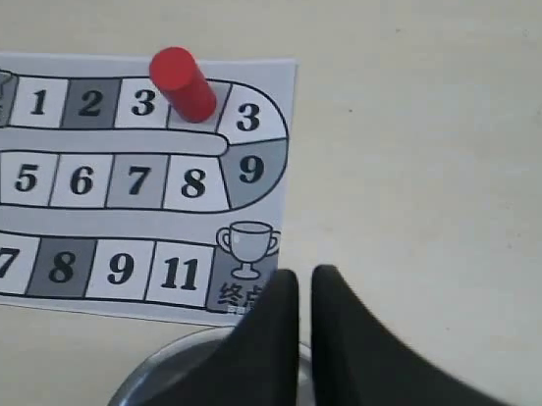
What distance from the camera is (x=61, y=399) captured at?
35.1 cm

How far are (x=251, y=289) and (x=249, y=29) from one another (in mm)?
213

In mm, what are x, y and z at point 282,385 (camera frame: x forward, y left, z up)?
(69, -2, -26)

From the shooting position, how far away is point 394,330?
0.329 metres

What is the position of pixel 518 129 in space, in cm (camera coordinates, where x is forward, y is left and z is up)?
(34.6, -17.9, 5.3)

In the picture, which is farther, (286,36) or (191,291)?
(286,36)

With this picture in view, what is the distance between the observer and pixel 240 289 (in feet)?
1.153

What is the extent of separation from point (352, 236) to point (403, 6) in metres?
0.191

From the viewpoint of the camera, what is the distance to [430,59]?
36.9 centimetres

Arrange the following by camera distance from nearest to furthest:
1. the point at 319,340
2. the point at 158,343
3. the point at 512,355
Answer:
the point at 319,340, the point at 512,355, the point at 158,343

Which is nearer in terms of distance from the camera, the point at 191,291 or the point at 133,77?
the point at 191,291

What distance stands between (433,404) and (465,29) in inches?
14.70

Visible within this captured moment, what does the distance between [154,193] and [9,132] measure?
144 mm

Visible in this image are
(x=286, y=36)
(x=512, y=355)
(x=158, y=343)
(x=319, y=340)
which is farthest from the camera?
(x=286, y=36)

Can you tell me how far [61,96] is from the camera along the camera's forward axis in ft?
1.369

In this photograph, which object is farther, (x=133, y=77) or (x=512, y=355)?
(x=133, y=77)

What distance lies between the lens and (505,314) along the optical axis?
1.051 feet

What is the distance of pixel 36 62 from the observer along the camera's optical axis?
16.84 inches

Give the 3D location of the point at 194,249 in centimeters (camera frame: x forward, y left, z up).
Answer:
(36.5, 5.7, -3.5)

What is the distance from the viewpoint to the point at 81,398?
34.9 cm

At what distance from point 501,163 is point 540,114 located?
0.047m

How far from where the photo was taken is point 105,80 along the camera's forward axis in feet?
1.356

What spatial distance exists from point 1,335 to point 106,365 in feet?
0.289
